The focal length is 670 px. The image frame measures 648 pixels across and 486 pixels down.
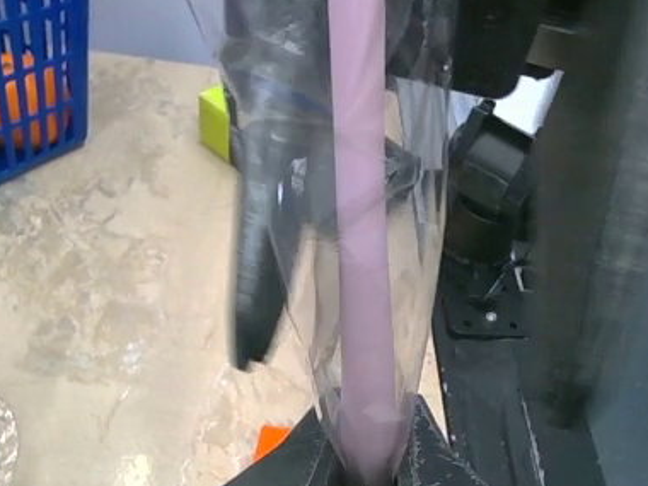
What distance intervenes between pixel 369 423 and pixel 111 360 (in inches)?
16.42

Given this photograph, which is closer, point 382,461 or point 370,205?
point 370,205

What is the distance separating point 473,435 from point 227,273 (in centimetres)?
23.2

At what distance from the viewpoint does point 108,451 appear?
1.429ft

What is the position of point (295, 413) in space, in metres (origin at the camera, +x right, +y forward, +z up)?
(-0.020, 0.468, -0.121)

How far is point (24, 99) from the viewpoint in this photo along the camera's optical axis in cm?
54.4

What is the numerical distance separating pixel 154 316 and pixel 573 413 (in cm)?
45.9

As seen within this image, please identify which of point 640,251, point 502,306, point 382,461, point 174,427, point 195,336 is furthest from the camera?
point 502,306

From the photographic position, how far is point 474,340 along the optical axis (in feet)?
1.736

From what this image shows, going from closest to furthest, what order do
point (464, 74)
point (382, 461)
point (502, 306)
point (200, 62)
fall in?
point (382, 461) → point (464, 74) → point (502, 306) → point (200, 62)

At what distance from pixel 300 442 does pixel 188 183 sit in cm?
52.7

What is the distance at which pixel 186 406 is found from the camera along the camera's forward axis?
0.464 m

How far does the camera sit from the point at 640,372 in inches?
20.62

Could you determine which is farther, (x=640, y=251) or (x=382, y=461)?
(x=382, y=461)

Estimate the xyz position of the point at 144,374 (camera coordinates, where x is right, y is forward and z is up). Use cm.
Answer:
(-12.5, 47.7, -9.2)

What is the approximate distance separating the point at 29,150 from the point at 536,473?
0.475 meters

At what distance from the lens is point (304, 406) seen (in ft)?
1.553

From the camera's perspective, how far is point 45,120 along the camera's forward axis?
1.883 ft

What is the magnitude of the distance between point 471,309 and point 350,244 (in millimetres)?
478

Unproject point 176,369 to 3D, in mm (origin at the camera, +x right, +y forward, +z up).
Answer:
(-104, 483, -90)

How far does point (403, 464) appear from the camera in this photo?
0.098 metres

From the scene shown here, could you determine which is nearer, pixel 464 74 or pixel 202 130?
pixel 464 74

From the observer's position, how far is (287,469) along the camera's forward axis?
9.6 cm
